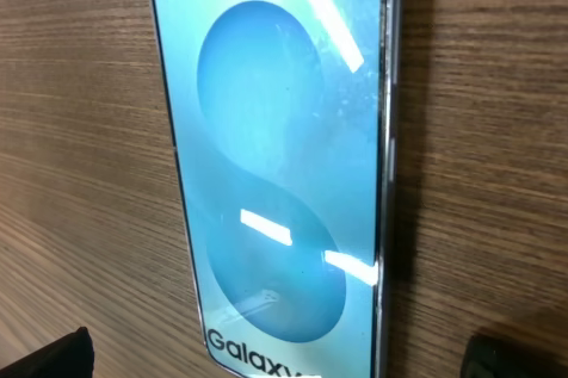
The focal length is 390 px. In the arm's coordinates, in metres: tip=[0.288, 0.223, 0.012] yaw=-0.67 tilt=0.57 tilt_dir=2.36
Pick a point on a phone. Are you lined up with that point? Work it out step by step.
Phone: at (278, 63)
Where the gripper would land: (315, 312)
Error right in the picture: about -0.012 m
Error up in the picture: about 0.067 m
Picture right, in the arm's axes = (cos(yaw), sin(yaw)) = (cos(-0.67), sin(-0.67)) = (0.784, -0.621)
Picture up, in the arm's axes = (-sin(yaw), cos(yaw)) = (0.621, 0.784)
Move = error right * picture right + error up * picture up = -0.012 * (0.784, -0.621) + 0.067 * (0.621, 0.784) = (0.032, 0.060) m
Target = tip + move = (0.288, 0.223) + (0.032, 0.060) = (0.320, 0.283) m
Distance to move = sqrt(0.032^2 + 0.060^2) = 0.068 m
Lined up (within 0.02 m)? 0.068 >= 0.02, so no
